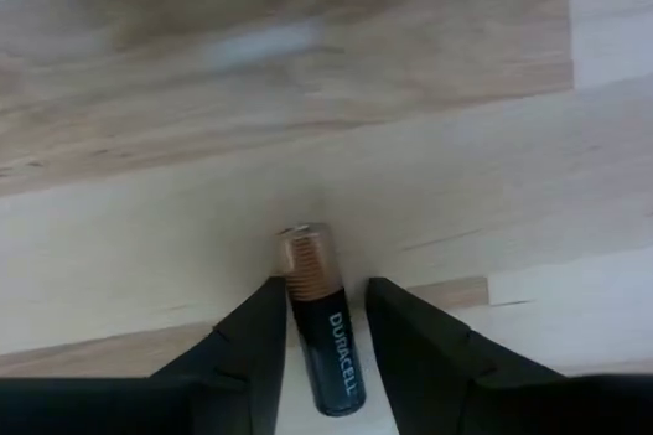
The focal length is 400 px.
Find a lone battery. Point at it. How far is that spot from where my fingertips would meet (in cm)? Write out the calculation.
Where the fingertips would meet: pixel (325, 296), depth ≈ 11.0 cm
Lone battery: pixel (322, 325), depth ≈ 9.2 cm
Forward = object depth - fingertip depth = 9.2 - 11.0 = -1.8 cm
Right of the fingertips ≈ -0.2 cm
Down from the fingertips ≈ 0.3 cm
Straight-line distance = √(forward² + right² + down²) = √((-1.8)² + (-0.2)² + 0.3²) = 1.8 cm
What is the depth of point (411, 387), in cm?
7.6
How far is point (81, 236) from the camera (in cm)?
9.7
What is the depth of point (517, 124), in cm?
8.5
